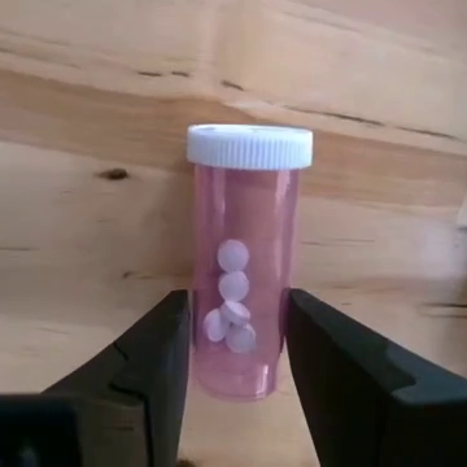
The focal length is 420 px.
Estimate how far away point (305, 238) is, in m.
0.112
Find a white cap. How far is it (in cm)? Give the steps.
Location: (226, 147)
Edges: (188, 147), (311, 147)
Apparent span = 311 − 188 = 123 px
True span ≈ 2.6 cm
Distance = focal length × true span / apparent span = 420 × 2.6 / 123 = 8.9 cm
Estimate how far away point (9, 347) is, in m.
0.108
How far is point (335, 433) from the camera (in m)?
0.076
